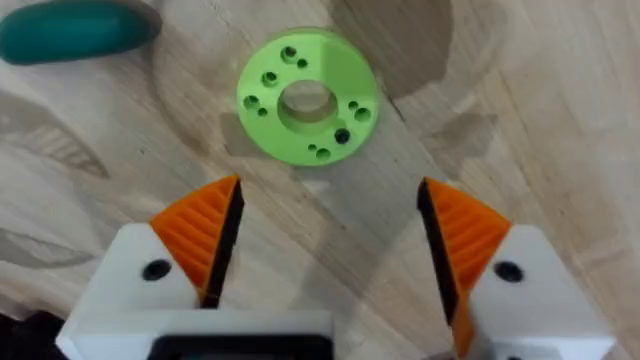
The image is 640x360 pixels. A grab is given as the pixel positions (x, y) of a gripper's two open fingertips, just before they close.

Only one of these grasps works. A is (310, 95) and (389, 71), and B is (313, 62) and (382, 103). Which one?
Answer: A

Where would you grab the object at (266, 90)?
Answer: [[289, 166], [308, 94]]

